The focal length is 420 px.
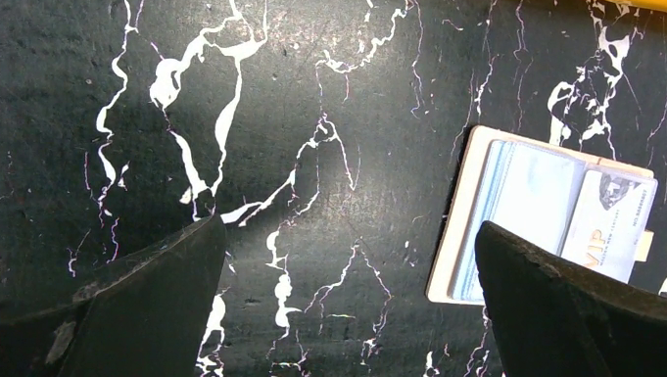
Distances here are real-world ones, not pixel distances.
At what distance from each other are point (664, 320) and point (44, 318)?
0.305 ft

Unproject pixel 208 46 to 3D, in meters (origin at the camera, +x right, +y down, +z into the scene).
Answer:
(-0.053, -0.060, 0.180)

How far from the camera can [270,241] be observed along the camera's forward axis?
0.208 meters

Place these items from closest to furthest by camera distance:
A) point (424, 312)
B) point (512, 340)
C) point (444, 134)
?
point (512, 340), point (444, 134), point (424, 312)

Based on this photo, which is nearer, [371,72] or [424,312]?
[371,72]

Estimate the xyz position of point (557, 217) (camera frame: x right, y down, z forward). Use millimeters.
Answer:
(137, 18, 252)

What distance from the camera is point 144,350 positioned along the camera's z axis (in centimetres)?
9.6

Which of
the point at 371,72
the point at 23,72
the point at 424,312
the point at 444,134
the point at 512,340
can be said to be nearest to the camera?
the point at 512,340

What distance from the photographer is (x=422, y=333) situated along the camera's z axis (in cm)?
25.2

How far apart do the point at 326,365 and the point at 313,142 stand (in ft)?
0.405

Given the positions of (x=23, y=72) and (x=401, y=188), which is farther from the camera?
(x=401, y=188)

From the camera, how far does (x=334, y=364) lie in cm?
23.6

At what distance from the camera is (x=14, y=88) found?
0.534 feet

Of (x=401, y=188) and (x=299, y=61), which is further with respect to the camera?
(x=401, y=188)

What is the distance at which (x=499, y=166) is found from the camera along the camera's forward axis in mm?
231

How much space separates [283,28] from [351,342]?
167 mm

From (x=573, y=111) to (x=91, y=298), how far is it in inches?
10.48

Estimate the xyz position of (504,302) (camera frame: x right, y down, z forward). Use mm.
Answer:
(48, 32, 117)

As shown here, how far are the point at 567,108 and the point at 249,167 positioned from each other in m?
0.193

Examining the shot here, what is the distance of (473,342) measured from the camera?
0.266m

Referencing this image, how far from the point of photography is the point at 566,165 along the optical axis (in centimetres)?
24.5

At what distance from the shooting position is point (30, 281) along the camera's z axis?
180 mm

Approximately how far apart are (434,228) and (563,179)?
3.39 inches
